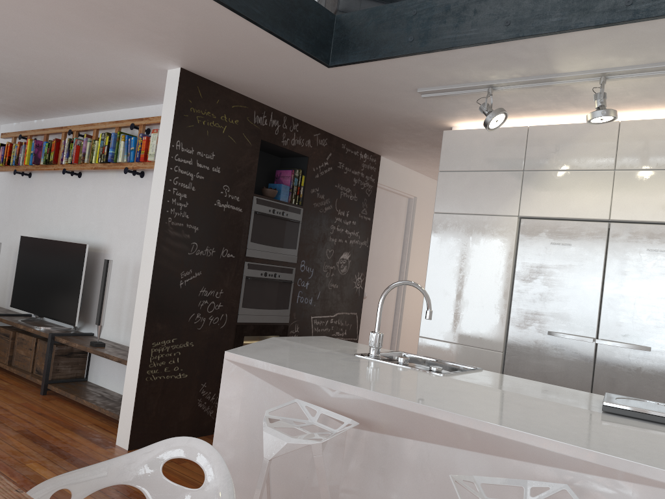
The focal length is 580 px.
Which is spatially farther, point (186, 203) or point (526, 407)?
point (186, 203)

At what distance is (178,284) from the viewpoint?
12.8ft

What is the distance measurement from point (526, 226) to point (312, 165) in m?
1.90

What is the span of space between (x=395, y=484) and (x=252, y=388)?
0.77m

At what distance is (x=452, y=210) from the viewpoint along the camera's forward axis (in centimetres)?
416

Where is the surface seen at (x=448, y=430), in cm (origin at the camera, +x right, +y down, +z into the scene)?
(40, 63, 200)

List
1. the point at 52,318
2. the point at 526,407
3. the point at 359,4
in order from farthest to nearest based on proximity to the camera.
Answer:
the point at 52,318, the point at 359,4, the point at 526,407

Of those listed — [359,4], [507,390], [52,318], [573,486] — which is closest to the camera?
[573,486]

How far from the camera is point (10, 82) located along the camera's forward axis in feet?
15.5

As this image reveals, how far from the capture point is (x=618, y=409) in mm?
2123

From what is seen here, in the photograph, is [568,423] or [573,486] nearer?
[573,486]

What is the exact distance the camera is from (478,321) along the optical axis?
3.95 meters

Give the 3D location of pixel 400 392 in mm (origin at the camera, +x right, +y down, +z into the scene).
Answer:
(258, 543, 2192)

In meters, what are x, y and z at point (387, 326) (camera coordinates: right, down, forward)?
(0.60, 0.84, 6.26)

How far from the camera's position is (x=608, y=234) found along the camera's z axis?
11.6 ft

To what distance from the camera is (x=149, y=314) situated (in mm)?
3735

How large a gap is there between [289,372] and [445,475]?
75 centimetres

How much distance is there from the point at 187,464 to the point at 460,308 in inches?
81.7

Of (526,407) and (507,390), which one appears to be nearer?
(526,407)

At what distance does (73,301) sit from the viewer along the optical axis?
4.94 meters

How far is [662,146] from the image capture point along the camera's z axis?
11.1ft

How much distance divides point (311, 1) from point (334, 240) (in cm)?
240

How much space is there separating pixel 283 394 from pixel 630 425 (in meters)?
1.35
